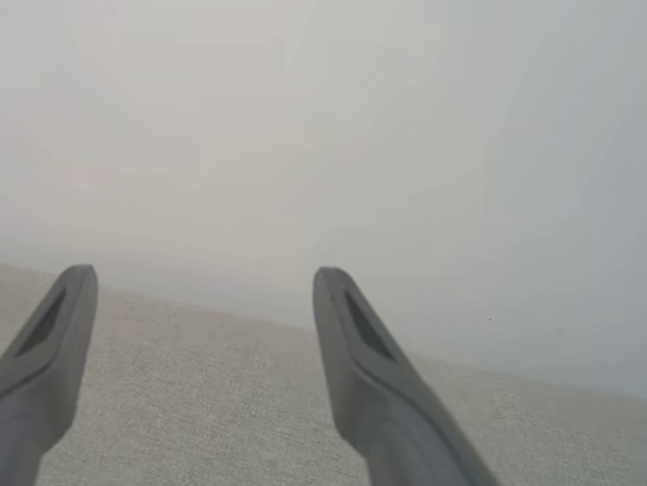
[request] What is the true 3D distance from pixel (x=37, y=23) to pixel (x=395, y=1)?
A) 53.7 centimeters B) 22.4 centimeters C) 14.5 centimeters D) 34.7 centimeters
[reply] D
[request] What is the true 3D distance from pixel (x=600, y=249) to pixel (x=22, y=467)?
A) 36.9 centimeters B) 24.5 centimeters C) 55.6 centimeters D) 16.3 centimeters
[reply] C
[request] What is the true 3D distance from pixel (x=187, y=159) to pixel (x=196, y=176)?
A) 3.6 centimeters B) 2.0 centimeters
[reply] B
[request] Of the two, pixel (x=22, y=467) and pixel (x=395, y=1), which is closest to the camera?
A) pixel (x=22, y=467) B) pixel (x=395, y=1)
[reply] A
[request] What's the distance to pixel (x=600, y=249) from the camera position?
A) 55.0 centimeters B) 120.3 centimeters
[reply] A
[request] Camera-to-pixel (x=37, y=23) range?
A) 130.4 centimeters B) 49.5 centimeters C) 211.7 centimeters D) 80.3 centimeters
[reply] B
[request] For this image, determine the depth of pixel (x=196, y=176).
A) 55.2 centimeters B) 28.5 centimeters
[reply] A
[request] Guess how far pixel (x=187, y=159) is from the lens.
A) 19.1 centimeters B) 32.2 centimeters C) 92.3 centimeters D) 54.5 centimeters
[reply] D
